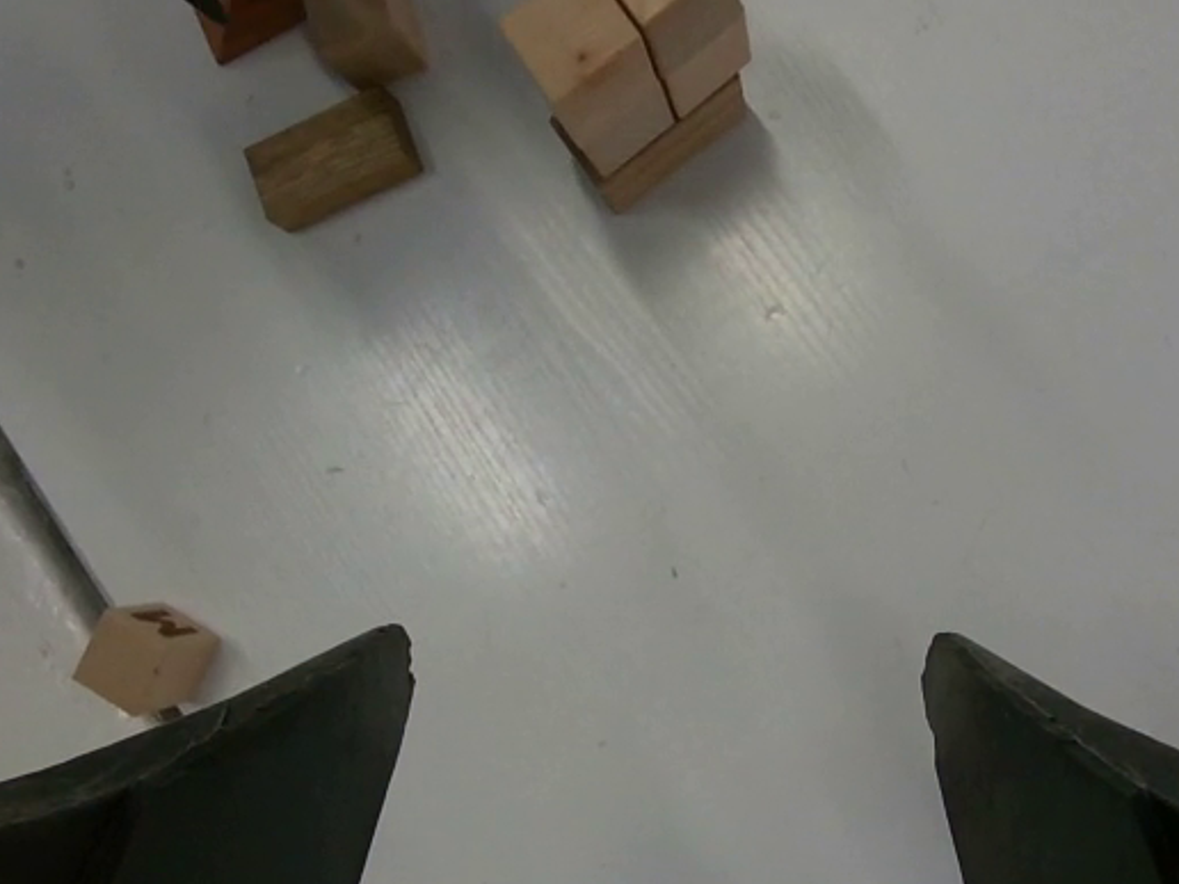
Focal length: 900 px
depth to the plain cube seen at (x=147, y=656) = 0.325m.
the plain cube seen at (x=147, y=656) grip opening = 0.042m.
